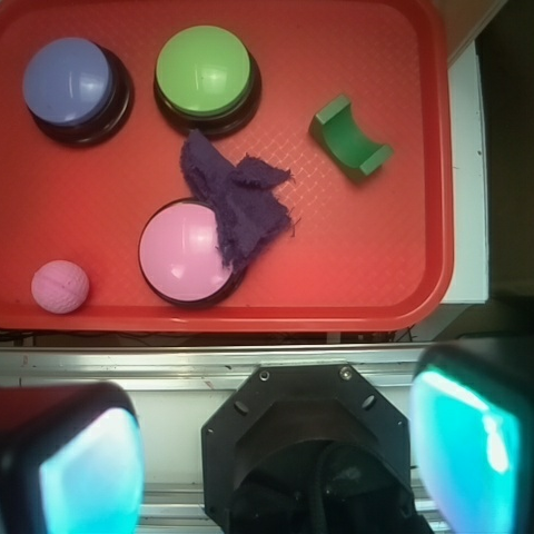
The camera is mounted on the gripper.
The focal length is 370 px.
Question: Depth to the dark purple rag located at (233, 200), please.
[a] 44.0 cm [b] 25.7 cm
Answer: [b] 25.7 cm

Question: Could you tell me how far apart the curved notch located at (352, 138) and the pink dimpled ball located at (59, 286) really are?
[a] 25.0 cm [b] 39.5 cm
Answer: [a] 25.0 cm

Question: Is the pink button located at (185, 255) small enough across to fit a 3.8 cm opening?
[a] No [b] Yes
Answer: [a] No

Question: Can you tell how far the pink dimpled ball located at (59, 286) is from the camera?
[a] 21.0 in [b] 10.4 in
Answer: [b] 10.4 in

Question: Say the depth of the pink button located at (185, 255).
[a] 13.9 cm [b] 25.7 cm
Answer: [b] 25.7 cm

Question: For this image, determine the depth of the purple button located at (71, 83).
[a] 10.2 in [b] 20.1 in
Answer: [a] 10.2 in

